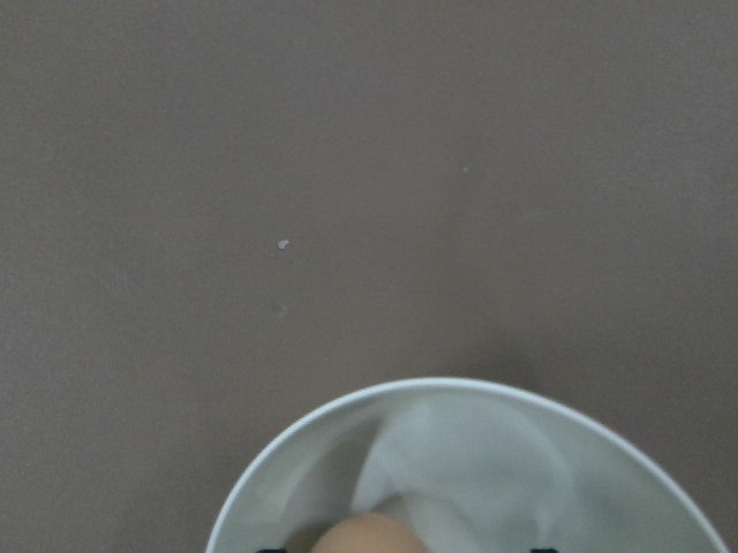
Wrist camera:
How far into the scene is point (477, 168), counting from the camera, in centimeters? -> 17.7 cm.
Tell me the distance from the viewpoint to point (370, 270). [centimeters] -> 17.5 cm.
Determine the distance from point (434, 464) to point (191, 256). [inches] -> 4.0 in.
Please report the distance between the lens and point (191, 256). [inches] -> 6.9 in.
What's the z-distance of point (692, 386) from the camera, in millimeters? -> 176 mm.
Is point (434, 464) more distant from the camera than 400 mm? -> Nope.
